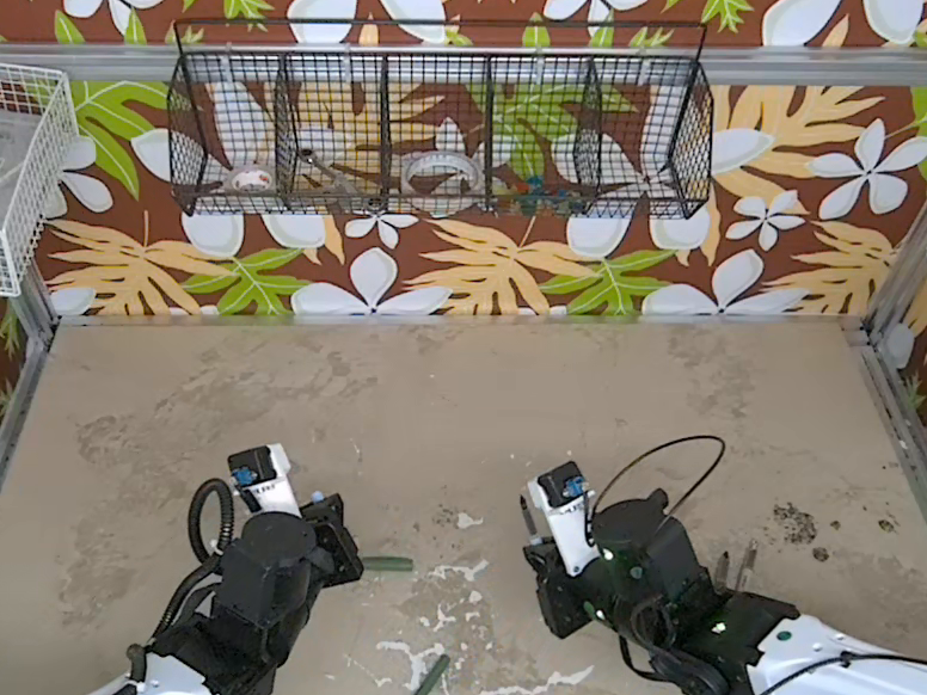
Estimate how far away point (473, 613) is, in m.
0.951
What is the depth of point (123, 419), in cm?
111.7
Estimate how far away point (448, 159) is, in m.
0.997
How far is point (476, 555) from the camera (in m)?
0.999
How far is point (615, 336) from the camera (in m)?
1.211
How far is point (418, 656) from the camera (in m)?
0.922
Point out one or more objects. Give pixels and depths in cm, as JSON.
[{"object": "white tape roll", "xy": [449, 177], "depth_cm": 109.4}, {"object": "black wire basket", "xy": [391, 116], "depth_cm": 98.5}]
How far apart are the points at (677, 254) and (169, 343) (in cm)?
70.8
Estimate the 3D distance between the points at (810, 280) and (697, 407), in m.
0.270
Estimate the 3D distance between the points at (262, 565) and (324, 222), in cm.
62.3
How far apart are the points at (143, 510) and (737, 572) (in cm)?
68.8
